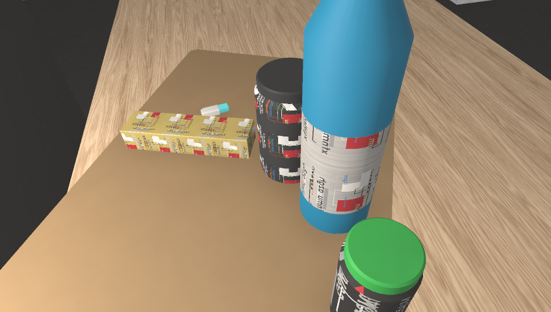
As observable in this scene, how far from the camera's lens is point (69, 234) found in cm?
42.9

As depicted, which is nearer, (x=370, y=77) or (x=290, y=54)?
(x=370, y=77)

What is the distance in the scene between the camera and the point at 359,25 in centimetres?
24.7

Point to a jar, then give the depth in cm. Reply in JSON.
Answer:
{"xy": [378, 268], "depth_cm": 25.1}

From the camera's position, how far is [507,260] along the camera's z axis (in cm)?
38.8

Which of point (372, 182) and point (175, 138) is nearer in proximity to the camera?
point (372, 182)

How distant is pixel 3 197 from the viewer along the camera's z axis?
2.848ft

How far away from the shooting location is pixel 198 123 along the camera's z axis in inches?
20.32

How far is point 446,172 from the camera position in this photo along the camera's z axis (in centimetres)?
48.3

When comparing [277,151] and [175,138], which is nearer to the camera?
[277,151]

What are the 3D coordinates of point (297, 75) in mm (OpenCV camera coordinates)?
(25, -91, 393)

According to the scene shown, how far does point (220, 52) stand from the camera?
743 mm

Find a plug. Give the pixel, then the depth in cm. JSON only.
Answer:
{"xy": [215, 110], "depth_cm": 57.9}

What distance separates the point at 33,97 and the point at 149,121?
2.667 ft

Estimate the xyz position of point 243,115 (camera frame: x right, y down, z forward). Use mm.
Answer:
(-53, -69, 586)

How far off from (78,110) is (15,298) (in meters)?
1.22

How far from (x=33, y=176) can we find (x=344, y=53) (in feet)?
3.55

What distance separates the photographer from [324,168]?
0.34m

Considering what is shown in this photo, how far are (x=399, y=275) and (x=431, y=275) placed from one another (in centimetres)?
16.2

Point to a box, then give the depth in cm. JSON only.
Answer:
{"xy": [190, 134], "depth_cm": 50.0}
